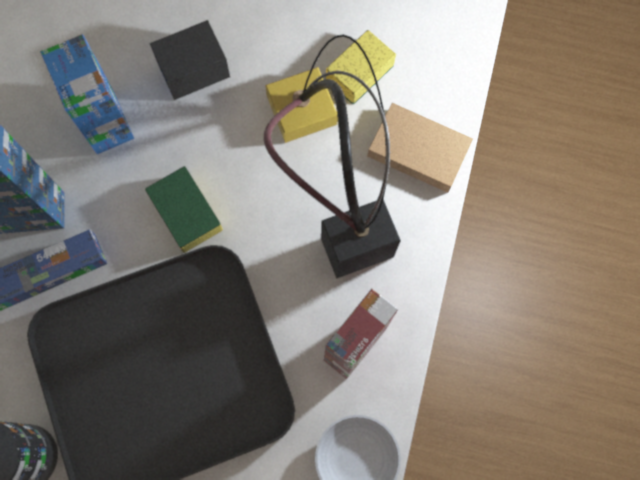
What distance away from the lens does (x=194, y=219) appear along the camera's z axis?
114.8 cm

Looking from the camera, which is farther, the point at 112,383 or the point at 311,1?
the point at 311,1

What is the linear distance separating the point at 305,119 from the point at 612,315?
3.172 ft

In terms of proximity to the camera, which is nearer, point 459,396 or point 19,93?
point 19,93

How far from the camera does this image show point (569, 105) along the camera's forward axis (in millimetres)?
1920

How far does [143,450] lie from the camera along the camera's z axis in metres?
1.101

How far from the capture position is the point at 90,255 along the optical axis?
113.5 cm

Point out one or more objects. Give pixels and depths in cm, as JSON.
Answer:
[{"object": "sponge", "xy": [184, 209], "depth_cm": 115.2}]

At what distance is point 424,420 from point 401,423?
2.098 feet

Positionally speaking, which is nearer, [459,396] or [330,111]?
[330,111]

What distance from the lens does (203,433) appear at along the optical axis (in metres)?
1.107

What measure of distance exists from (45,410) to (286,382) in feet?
1.098

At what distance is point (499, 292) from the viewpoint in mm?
1804

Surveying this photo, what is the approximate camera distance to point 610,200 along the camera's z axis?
186.1 cm

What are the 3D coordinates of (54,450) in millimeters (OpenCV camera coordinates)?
(-356, 282, 1088)

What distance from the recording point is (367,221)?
3.428 feet

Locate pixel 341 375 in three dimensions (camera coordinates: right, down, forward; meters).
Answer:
(0.030, 0.189, 1.132)

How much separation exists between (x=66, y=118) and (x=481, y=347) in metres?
1.008
